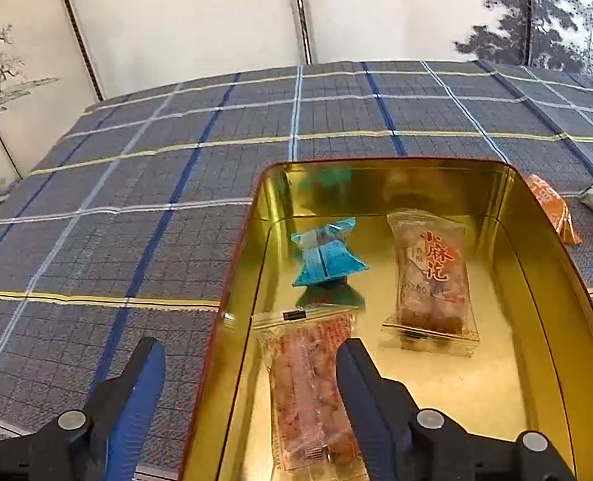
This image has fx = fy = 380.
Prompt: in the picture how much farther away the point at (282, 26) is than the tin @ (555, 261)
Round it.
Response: about 50 cm

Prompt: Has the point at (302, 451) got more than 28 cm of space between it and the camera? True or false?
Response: false

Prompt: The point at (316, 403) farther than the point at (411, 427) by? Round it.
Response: about 8 cm

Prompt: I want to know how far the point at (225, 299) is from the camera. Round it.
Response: about 17 cm

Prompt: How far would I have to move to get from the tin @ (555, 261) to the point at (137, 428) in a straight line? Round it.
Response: about 21 cm

